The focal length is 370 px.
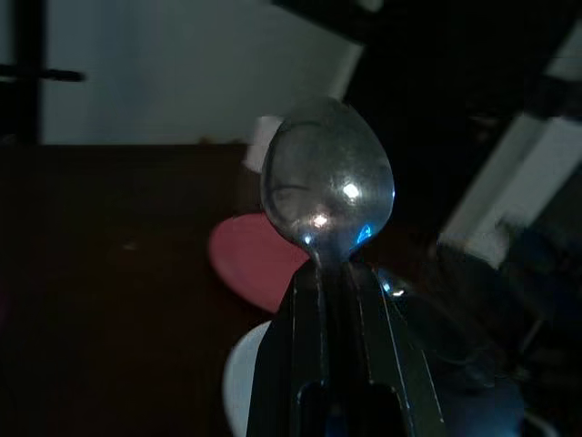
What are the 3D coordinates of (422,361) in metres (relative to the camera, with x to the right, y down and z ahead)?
(0.024, 0.027, 0.069)

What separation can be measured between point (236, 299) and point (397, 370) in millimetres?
342

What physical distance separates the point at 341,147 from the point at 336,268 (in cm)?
4.3

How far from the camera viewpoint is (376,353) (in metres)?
0.068

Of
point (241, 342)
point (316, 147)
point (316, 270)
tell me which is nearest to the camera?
point (316, 270)

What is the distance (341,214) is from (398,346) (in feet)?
0.165

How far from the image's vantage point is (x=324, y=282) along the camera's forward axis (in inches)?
3.79

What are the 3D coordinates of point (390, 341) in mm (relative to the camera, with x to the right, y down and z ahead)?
(18, 24, 70)

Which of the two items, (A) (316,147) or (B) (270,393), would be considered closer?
(B) (270,393)

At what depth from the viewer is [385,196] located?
0.407 feet

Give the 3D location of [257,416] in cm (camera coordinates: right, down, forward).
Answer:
(-0.6, 3.4, 6.3)

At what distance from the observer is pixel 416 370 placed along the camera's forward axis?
0.068 meters

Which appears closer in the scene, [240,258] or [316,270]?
[316,270]

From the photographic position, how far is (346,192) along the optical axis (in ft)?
0.382

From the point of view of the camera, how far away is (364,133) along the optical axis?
131 millimetres

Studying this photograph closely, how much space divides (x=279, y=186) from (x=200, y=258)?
33.2cm

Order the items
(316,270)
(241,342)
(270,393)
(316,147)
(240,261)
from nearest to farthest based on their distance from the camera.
(270,393), (316,270), (316,147), (241,342), (240,261)

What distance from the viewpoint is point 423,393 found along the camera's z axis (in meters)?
0.065

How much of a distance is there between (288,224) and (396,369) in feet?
0.198

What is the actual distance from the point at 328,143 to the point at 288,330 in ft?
0.229

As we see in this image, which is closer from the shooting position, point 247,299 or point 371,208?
point 371,208

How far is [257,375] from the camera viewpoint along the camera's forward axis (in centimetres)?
7.0

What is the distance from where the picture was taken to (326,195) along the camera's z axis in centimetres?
11.6
